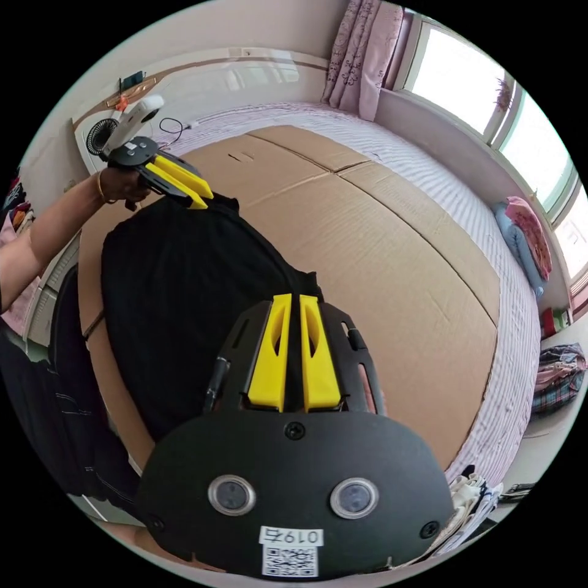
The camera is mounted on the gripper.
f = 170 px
[INFO] pixel 185,264-pixel 283,229 closer to camera: Pixel 185,264.
[INFO] pixel 173,243 depth estimate: 0.33 meters.
[INFO] pixel 313,268 depth estimate: 0.36 meters.
[INFO] nearest pick (pixel 305,274, pixel 383,258): Pixel 305,274.
[INFO] pixel 305,274 distance from pixel 185,264: 0.26 meters.
[INFO] pixel 421,319 depth from viewpoint: 0.34 meters.
[INFO] straight-line distance pixel 173,243 to pixel 421,319: 0.61 meters.
